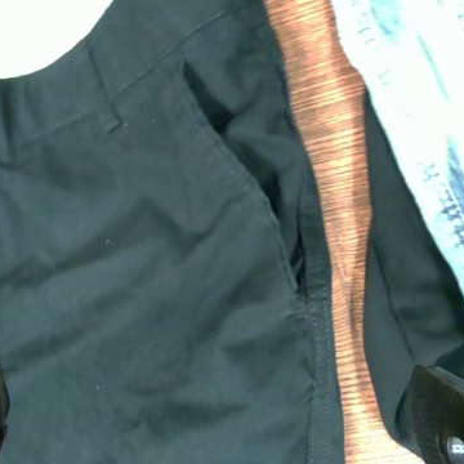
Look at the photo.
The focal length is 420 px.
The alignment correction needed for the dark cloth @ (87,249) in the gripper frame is 8 cm to the left and 4 cm down.
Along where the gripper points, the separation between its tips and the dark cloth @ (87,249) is 14 cm.
